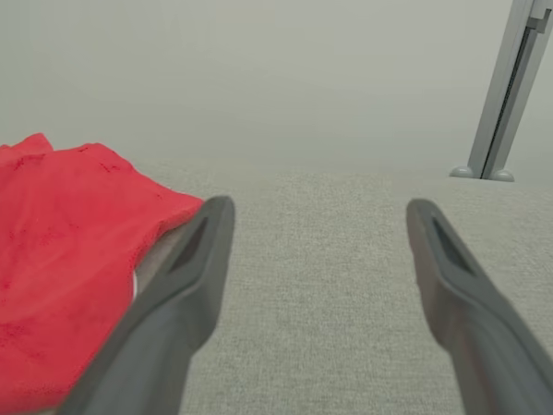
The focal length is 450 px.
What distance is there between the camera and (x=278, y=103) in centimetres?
71.9

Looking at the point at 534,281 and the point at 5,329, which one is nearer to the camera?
the point at 5,329

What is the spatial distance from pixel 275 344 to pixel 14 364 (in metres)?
0.12

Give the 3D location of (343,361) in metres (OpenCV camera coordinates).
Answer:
(0.036, 0.081, 0.238)

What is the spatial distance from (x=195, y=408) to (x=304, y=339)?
0.07 meters

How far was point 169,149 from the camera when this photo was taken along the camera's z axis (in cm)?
78.6

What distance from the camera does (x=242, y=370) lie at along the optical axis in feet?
0.77

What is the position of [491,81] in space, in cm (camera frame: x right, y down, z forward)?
(33.4, -19.5, 65.5)

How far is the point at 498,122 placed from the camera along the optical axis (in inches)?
27.51

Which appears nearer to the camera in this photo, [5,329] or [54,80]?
[5,329]

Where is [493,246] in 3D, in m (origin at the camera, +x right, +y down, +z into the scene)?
(0.163, 0.030, 0.324)

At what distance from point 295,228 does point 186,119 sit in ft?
1.54

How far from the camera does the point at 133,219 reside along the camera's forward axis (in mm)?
316

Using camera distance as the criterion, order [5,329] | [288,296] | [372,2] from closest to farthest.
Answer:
[5,329] → [288,296] → [372,2]

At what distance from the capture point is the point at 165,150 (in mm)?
787

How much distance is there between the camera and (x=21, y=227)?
0.970ft

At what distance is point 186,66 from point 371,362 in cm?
58.9

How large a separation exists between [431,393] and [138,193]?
23.8 cm

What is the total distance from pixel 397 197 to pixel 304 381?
0.21 m

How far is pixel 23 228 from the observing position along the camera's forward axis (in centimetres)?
29.6

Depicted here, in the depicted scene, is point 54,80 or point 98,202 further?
point 54,80

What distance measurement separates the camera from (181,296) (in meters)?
0.08

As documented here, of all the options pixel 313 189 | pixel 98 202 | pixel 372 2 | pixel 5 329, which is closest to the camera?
pixel 5 329
